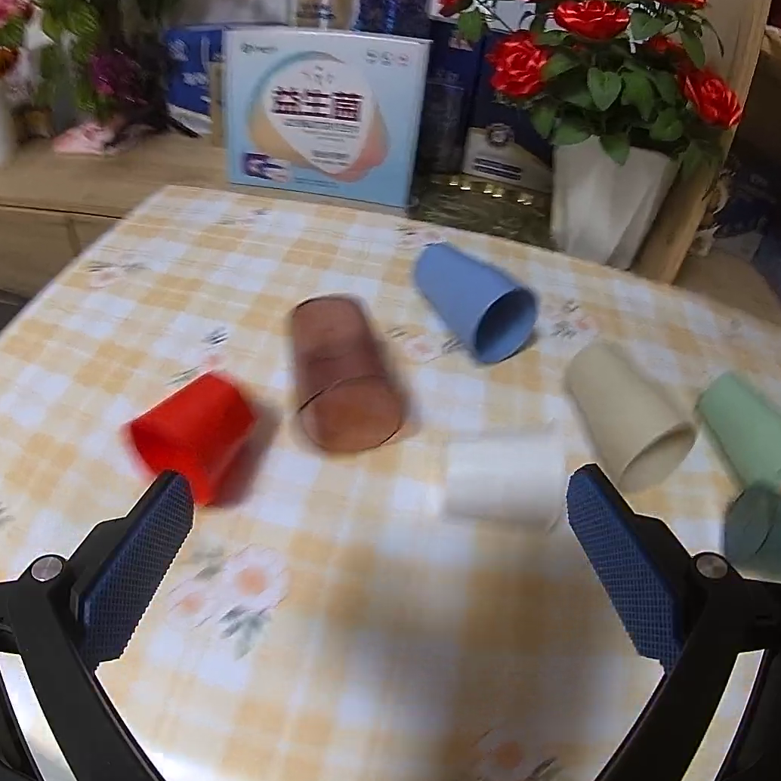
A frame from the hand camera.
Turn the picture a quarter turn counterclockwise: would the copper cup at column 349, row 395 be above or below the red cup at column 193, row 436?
above
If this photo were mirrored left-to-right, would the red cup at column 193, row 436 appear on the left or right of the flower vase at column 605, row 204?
right
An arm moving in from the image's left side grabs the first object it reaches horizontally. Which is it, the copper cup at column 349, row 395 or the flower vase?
the copper cup
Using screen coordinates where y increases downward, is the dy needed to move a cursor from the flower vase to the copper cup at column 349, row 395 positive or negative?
positive
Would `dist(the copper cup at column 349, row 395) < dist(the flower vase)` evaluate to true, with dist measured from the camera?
yes
